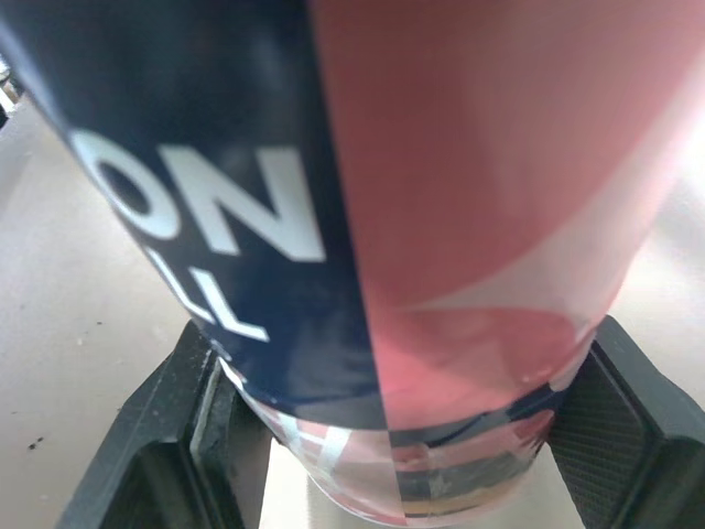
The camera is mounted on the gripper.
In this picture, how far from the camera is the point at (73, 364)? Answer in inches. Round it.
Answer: 5 in
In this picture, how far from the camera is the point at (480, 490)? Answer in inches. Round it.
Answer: 3 in
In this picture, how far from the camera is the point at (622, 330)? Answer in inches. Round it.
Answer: 3 in
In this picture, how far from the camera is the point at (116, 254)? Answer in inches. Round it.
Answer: 6 in
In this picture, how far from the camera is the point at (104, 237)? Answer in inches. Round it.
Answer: 7 in
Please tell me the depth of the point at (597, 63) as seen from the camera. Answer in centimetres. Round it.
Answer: 3 cm
